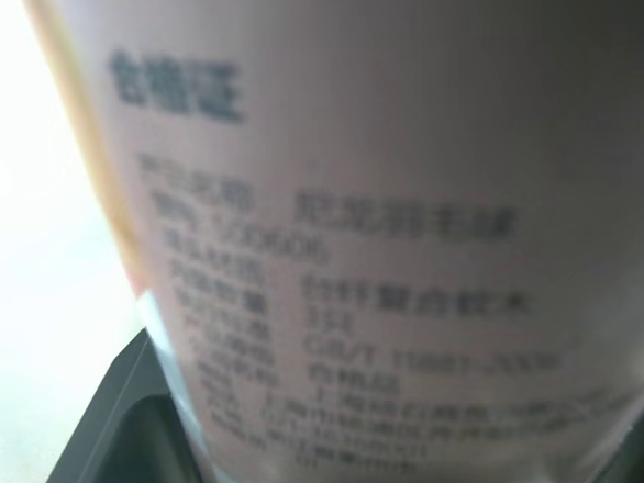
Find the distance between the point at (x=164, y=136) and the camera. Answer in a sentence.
The distance between the lens and the point at (x=164, y=136) is 4.2 cm.
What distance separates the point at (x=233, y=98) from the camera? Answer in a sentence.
The camera's distance to the point at (x=233, y=98) comes out to 3.7 cm.
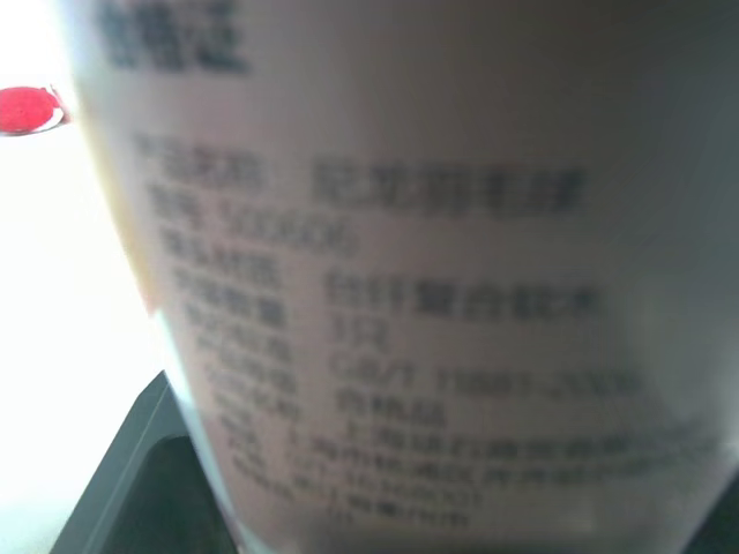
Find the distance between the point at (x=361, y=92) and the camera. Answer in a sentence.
The distance between the lens and the point at (x=361, y=92) is 4.0 cm.
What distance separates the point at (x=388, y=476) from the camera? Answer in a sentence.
The camera's distance to the point at (x=388, y=476) comes out to 6.2 cm.
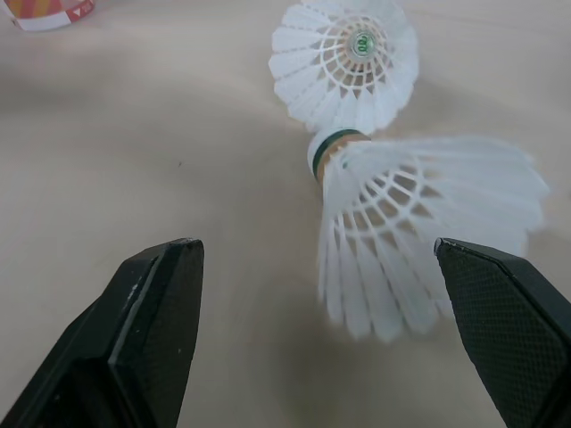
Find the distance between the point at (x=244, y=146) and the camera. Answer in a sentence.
The distance between the lens and the point at (x=244, y=146) is 15.6 cm.
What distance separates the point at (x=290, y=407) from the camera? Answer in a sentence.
The camera's distance to the point at (x=290, y=407) comes out to 8.6 cm.
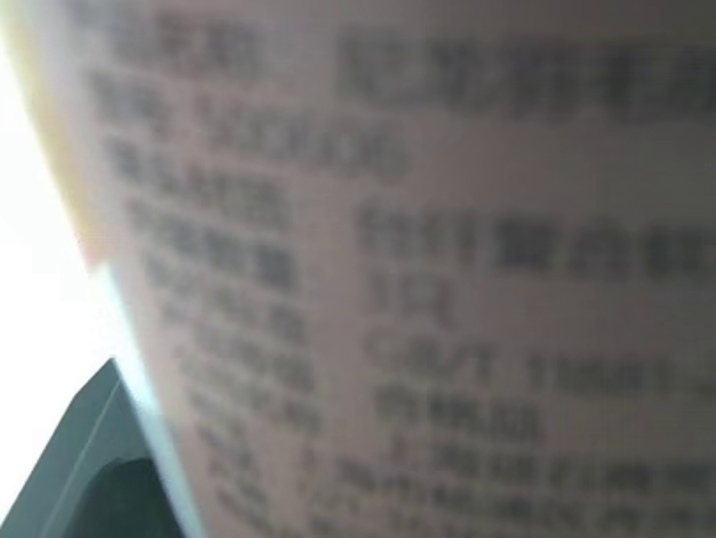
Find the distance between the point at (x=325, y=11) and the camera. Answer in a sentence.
The distance between the lens and the point at (x=325, y=11) is 3.5 cm.
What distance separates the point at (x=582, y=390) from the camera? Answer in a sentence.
The camera's distance to the point at (x=582, y=390) comes out to 4.4 cm.
